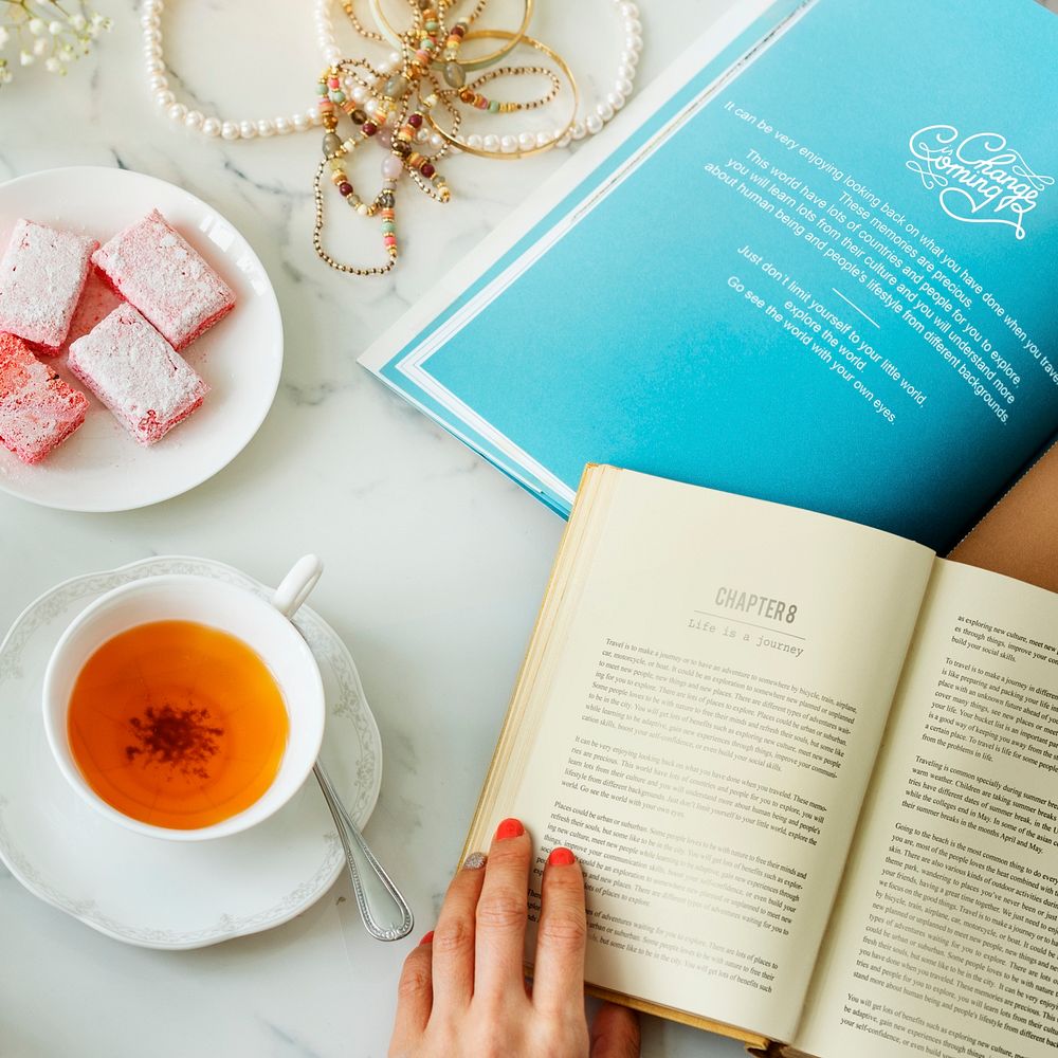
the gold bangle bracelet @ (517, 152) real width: 58 millimeters
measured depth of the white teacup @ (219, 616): 631 millimeters
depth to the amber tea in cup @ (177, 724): 645 millimeters
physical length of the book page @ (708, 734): 189 millimeters
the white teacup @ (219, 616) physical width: 97 millimeters
